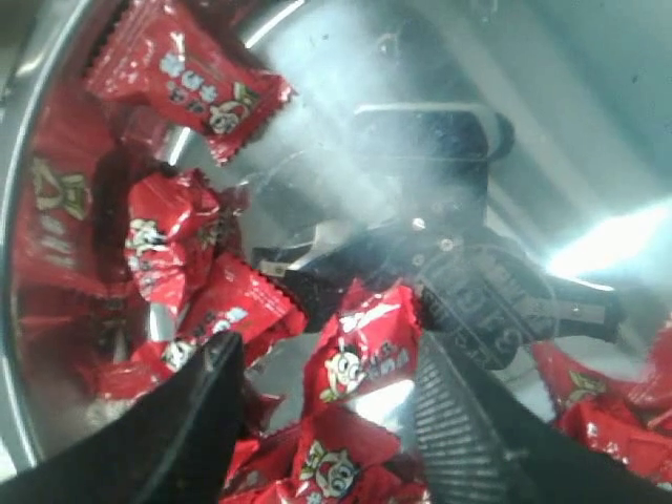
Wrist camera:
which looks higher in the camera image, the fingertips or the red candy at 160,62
The red candy at 160,62 is higher in the camera image.
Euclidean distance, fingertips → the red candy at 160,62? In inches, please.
About 3.1 in straight-line.
